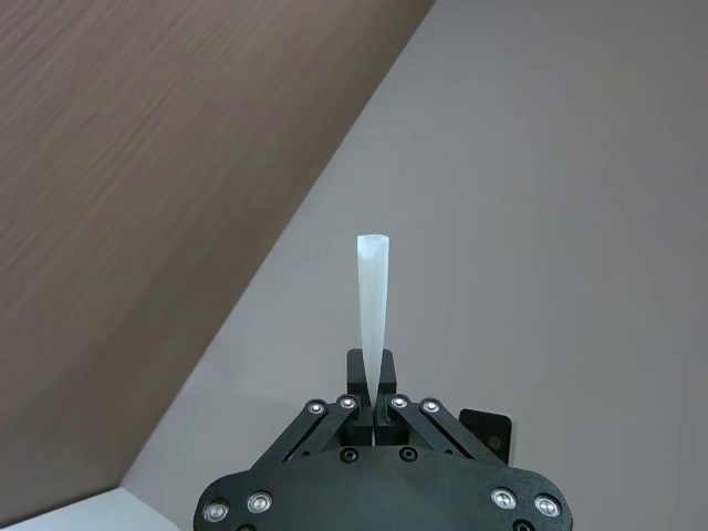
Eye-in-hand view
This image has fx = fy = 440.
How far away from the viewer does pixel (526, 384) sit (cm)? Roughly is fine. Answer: 66 cm
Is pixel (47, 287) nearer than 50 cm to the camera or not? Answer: yes
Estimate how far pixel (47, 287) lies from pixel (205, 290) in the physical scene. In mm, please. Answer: 286 mm
